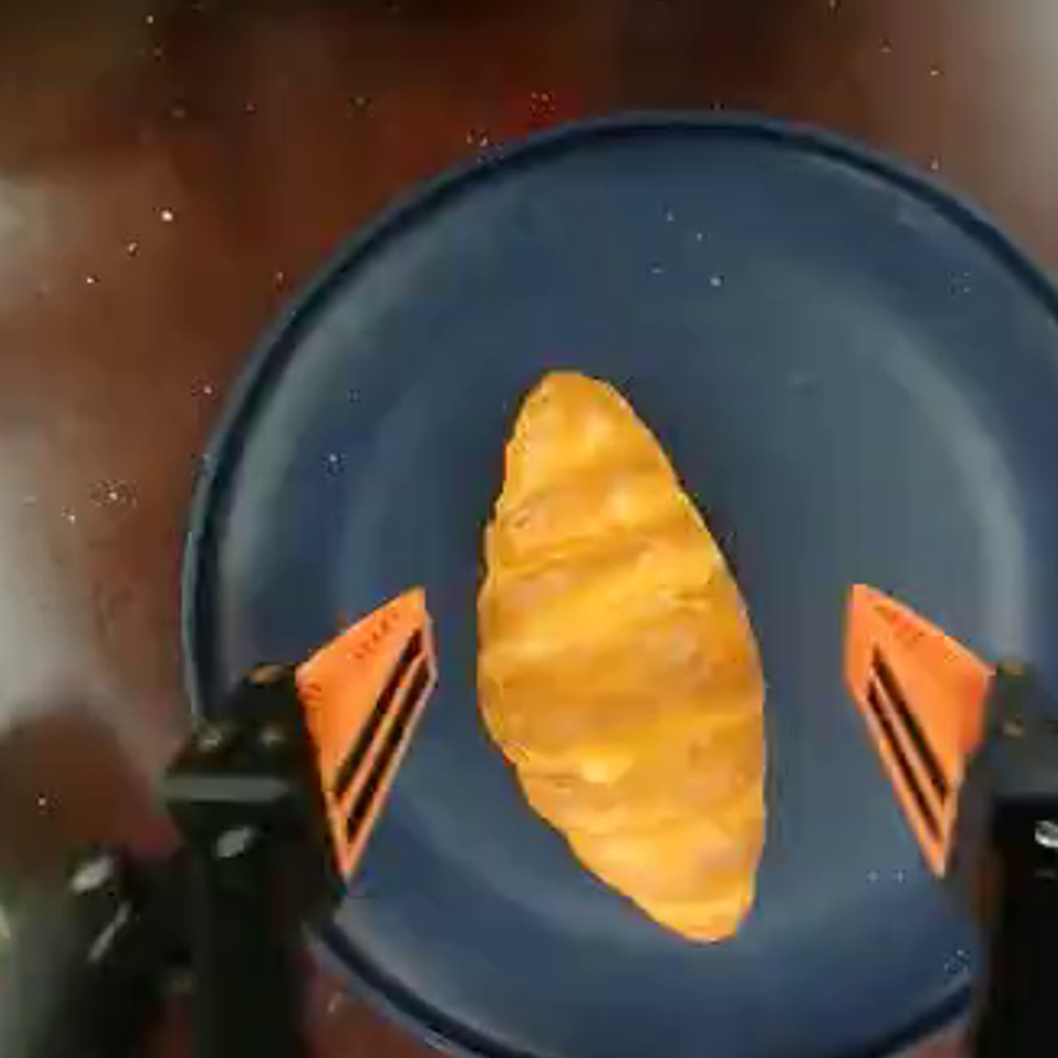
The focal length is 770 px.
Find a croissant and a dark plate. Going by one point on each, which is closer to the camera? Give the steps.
Croissant: pixel (618, 650), depth ≈ 17.0 cm
Dark plate: pixel (877, 404), depth ≈ 21.3 cm
Comparison: 17.0 < 21.3
Answer: croissant
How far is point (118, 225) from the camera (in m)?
0.21
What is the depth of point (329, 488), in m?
0.21
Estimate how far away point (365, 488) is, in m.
0.21
